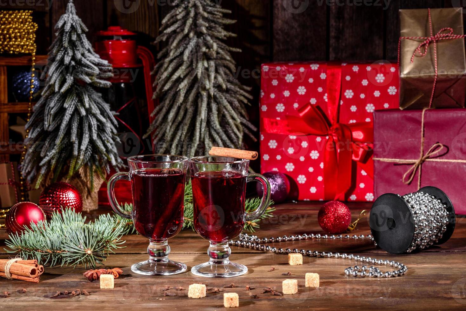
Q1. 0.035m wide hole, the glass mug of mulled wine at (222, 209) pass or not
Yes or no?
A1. no

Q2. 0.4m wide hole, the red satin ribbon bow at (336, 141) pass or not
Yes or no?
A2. yes

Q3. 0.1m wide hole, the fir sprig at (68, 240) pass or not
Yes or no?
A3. yes

